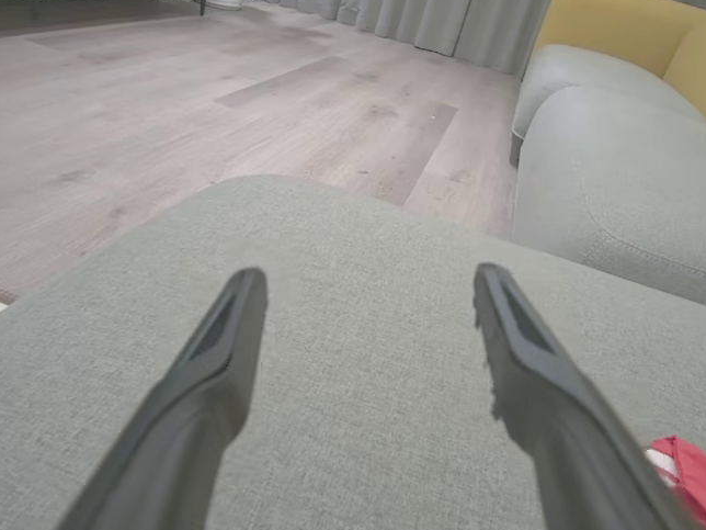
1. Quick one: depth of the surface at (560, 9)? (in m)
2.60 m
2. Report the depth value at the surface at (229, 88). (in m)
1.89 m
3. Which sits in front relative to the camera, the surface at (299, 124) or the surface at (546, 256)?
the surface at (546, 256)
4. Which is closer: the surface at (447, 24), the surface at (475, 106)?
the surface at (475, 106)
